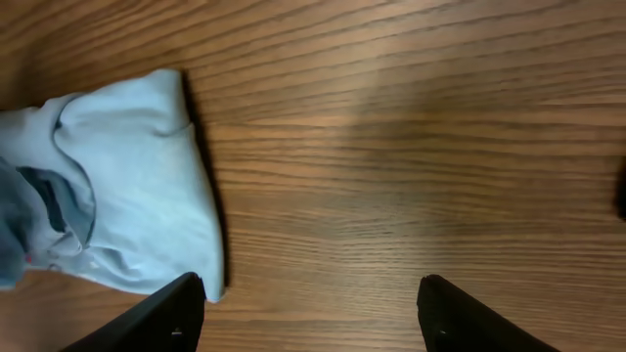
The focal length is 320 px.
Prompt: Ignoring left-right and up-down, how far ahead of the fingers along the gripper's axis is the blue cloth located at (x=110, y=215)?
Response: Looks like 0.158m.

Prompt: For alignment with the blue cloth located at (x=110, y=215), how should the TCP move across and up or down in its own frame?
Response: The gripper should go 0.173m left and 0.073m down.

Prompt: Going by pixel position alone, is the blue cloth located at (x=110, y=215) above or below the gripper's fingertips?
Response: In the 2D image, the blue cloth located at (x=110, y=215) is above the gripper's fingertips.

